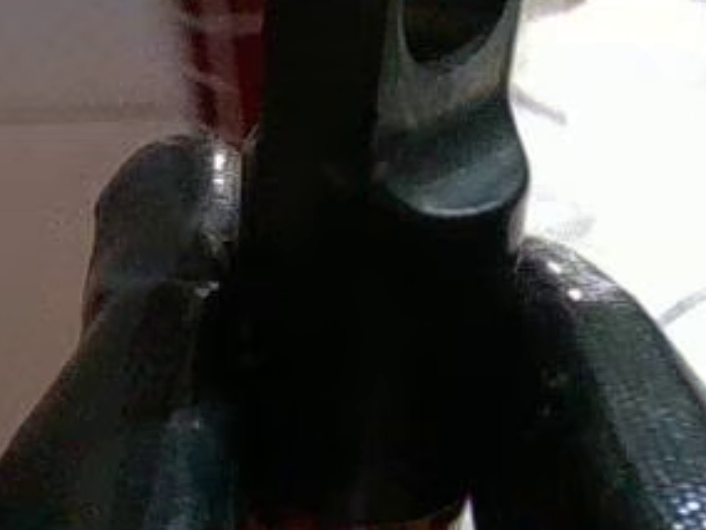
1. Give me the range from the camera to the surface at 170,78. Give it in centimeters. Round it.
31 cm
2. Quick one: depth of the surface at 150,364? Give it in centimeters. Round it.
7 cm
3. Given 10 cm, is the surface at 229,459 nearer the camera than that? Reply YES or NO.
YES
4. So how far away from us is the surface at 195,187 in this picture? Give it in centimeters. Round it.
9 cm
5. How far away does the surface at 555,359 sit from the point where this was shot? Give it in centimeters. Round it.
7 cm
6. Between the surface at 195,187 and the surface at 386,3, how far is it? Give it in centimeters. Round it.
3 cm
